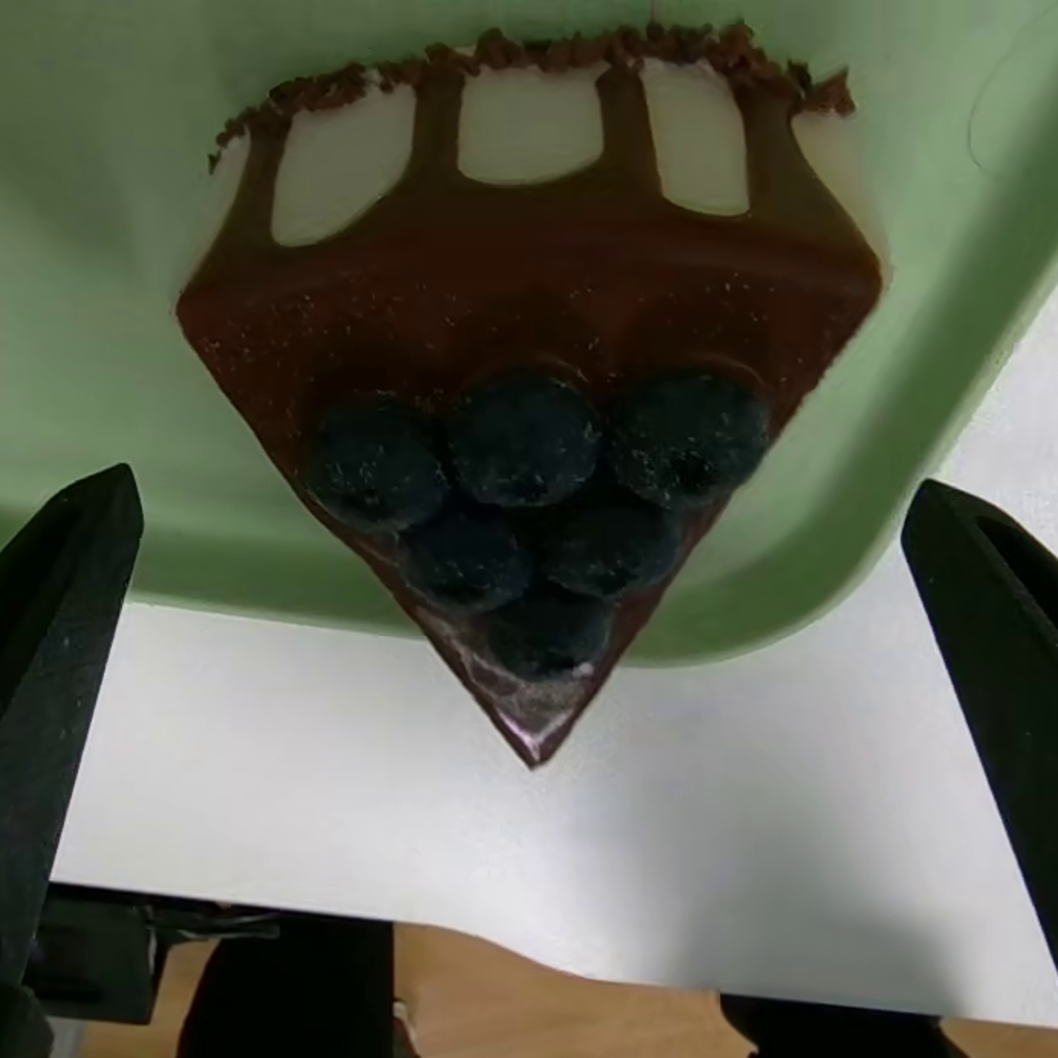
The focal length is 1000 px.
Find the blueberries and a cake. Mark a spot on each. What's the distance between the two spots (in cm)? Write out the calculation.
Blueberries: pixel (535, 497), depth ≈ 10.1 cm
Cake: pixel (526, 350), depth ≈ 9.7 cm
Difference in the image plane ≈ 1.4 cm
Depth difference = 10.1 - 9.7 = 0.4 cm
Total distance = √(difference in the image plane² + depth difference²) = √(1.4² + 0.4²) = 1.5 cm
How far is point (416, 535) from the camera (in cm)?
10.8
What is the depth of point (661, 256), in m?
0.092
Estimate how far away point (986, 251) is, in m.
0.137
